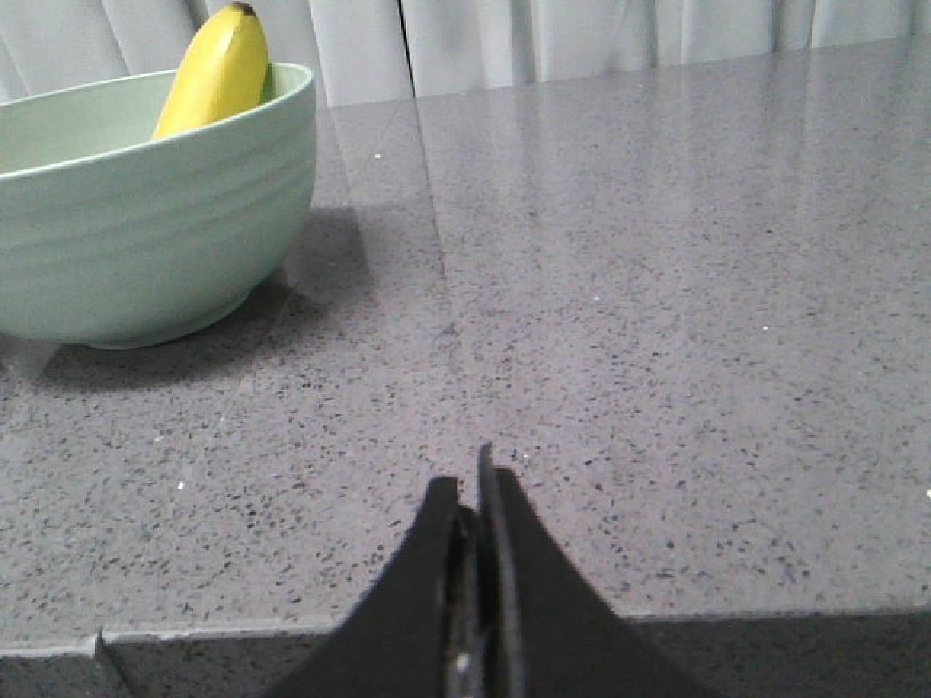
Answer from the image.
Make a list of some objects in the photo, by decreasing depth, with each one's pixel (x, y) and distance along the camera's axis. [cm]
yellow banana: [223, 71]; 35.4 cm
light green bowl: [112, 236]; 25.7 cm

